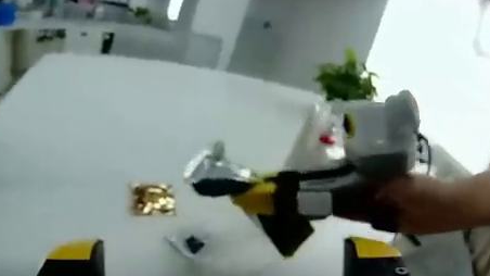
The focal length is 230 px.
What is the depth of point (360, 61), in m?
2.05
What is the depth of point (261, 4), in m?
3.05
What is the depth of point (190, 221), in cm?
30.3
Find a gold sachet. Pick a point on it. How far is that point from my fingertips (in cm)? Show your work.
Where the fingertips would meet: at (211, 232), depth ≈ 12.4 cm
Gold sachet: at (153, 199), depth ≈ 31.6 cm
Ahead = object depth − fingertip depth = 31.6 − 12.4 = 19.2 cm
Right of the fingertips ≈ -8.8 cm
Down from the fingertips ≈ 2.9 cm
Straight-line distance = √(ahead² + right² + down²) = √(19.2² + (-8.8)² + 2.9²) = 21.3 cm
